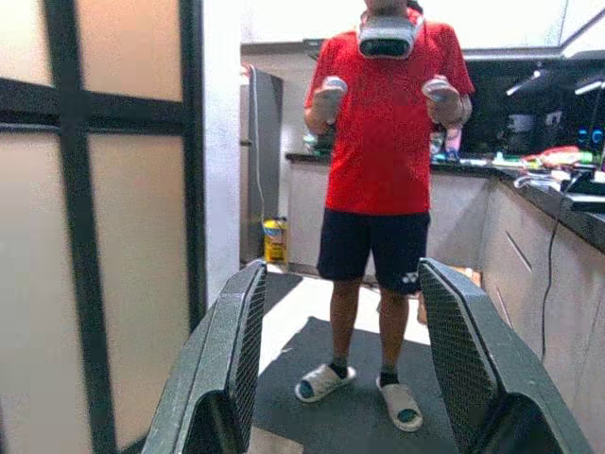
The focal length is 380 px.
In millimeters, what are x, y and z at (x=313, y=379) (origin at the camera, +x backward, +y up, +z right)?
(-1298, -531, 30)

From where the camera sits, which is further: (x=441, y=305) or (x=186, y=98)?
(x=186, y=98)

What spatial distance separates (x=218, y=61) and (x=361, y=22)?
40.5 cm

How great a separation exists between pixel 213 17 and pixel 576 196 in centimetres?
98.9

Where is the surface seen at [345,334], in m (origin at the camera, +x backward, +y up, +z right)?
(-1.314, -0.381, 0.141)

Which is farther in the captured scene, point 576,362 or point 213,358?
point 576,362

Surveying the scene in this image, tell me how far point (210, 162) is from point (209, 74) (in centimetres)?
24.1

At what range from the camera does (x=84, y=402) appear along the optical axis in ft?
2.928

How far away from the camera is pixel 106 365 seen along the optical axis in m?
0.919

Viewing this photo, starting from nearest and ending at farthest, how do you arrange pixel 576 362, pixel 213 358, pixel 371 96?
1. pixel 213 358
2. pixel 576 362
3. pixel 371 96

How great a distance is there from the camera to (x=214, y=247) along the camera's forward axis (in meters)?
1.179

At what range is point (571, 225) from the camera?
86.9 cm

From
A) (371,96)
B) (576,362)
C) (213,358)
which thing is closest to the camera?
(213,358)

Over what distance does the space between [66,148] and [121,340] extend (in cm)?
47.7

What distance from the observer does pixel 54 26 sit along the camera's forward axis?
700mm

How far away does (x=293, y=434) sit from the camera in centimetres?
113.9

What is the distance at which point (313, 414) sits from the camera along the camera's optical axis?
121.6 centimetres

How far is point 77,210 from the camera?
2.675 feet

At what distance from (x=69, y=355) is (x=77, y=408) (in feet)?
0.452

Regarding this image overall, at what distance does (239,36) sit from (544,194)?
97.3cm

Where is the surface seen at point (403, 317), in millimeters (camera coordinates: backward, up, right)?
(-1259, -309, 324)

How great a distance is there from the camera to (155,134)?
0.949m

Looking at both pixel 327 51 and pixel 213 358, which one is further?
pixel 327 51
